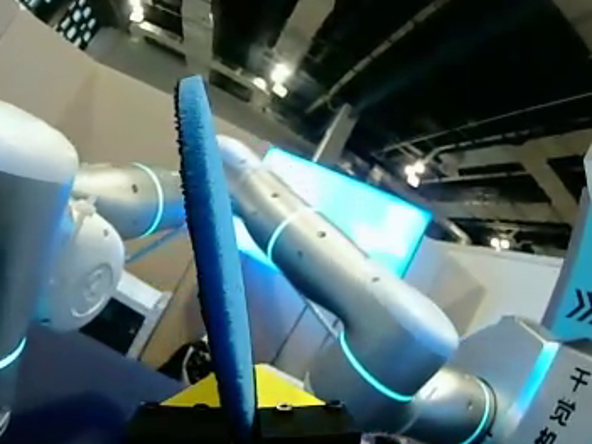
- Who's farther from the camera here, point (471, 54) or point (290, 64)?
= point (290, 64)
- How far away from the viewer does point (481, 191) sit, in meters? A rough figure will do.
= 7.7
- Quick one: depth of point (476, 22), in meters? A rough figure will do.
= 3.9
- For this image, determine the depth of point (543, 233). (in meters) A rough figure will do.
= 7.2
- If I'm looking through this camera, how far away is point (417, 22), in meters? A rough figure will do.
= 4.5
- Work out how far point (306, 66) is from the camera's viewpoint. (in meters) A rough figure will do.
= 6.7
